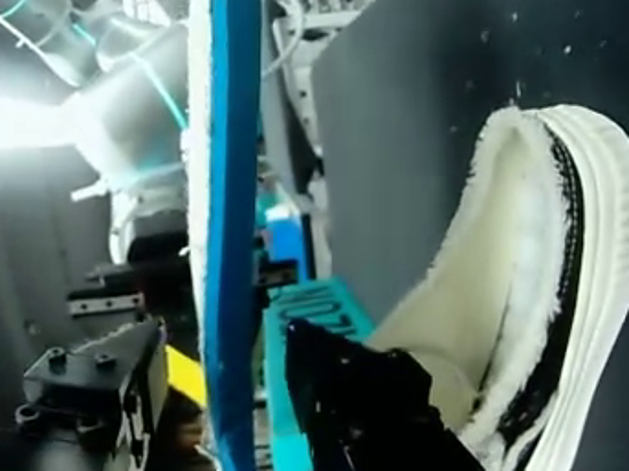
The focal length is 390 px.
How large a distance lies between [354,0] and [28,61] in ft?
9.74

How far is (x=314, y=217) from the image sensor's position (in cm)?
146.3

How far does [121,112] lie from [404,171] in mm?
264

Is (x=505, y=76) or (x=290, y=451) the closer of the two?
(x=505, y=76)

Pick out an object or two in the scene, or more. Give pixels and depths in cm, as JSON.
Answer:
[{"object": "insole", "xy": [224, 103], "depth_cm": 6.6}, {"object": "shoe", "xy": [545, 288], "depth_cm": 11.5}]

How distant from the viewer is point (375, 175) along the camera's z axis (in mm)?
446

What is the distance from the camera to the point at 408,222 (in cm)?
37.0

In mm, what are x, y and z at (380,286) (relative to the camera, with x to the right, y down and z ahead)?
(85, 65, 486)

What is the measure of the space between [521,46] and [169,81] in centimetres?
28.2

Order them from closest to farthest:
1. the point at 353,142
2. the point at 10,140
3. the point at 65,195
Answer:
the point at 353,142
the point at 10,140
the point at 65,195

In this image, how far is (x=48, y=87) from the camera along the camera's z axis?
3.01 meters

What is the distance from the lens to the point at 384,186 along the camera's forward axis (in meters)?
0.42

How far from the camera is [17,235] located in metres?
2.66

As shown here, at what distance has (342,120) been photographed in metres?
0.54

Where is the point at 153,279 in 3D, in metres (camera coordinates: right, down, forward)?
(-0.086, 0.025, 0.197)

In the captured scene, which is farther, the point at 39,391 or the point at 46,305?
the point at 46,305

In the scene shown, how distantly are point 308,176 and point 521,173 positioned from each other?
126.1 centimetres

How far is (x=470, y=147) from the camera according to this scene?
0.24m
